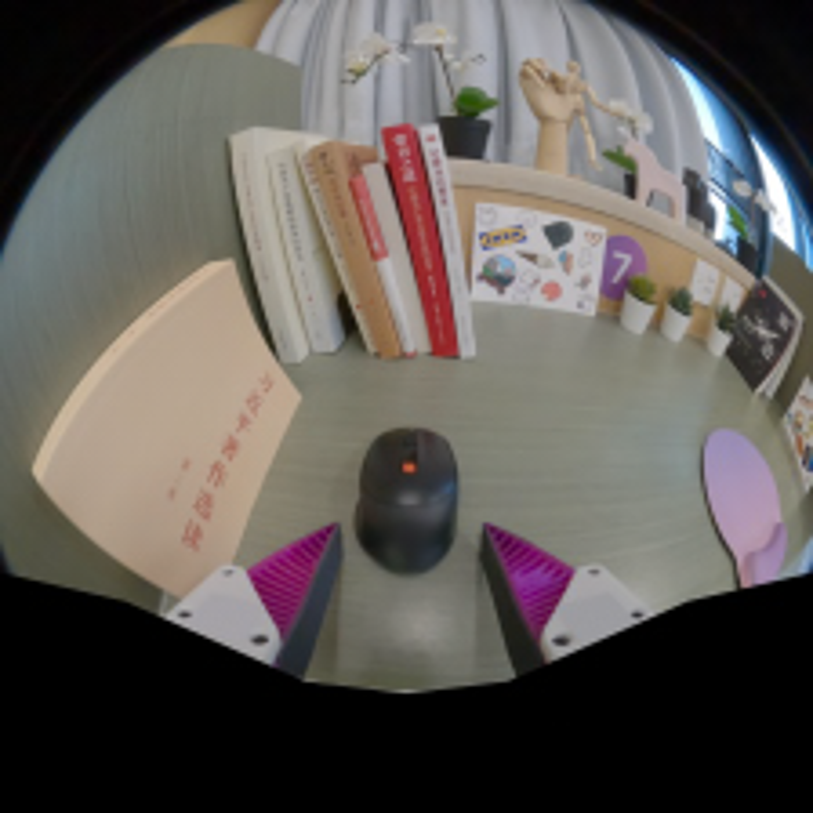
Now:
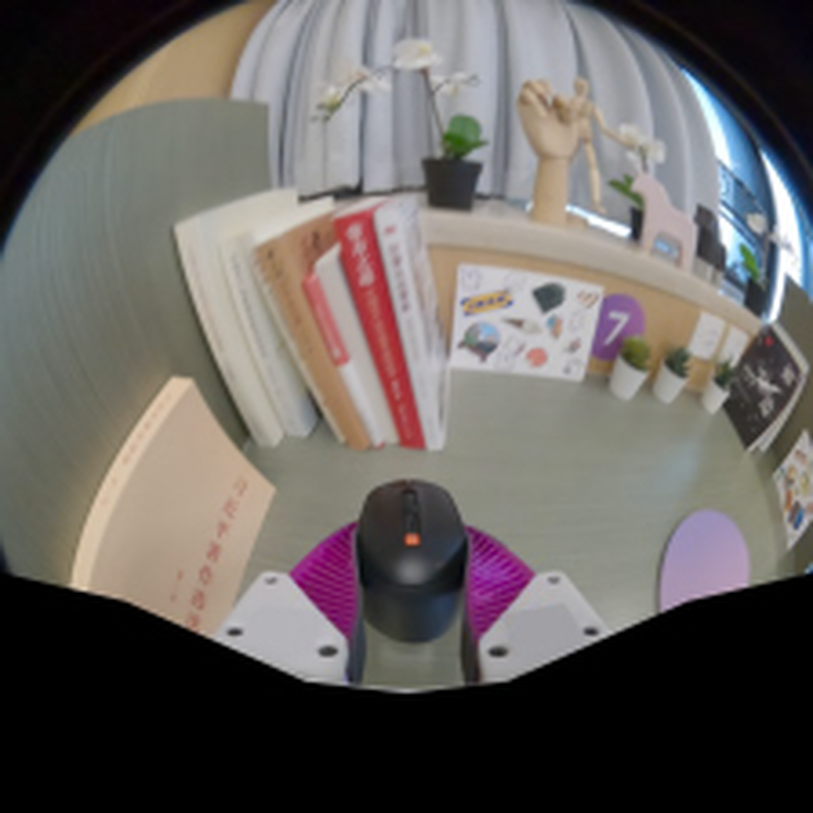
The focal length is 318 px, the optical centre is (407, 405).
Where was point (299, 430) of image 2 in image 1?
[326, 344]
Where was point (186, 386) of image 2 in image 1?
[224, 265]
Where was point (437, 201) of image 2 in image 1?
[453, 151]
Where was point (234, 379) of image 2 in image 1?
[266, 280]
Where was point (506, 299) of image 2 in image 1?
[520, 234]
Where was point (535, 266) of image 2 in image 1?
[544, 206]
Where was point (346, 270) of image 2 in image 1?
[390, 172]
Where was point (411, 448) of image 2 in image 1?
[443, 357]
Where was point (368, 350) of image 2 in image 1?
[406, 245]
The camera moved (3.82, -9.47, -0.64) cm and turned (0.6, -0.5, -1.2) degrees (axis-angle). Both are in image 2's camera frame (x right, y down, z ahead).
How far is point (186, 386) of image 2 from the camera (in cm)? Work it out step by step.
Match in image 1: (224, 265)
Lens distortion: too large to triangulate
Estimated depth ≈ 20.7 cm
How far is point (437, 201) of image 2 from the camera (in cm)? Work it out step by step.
Match in image 1: (453, 151)
Lens distortion: too large to triangulate
Estimated depth ≈ 36.9 cm
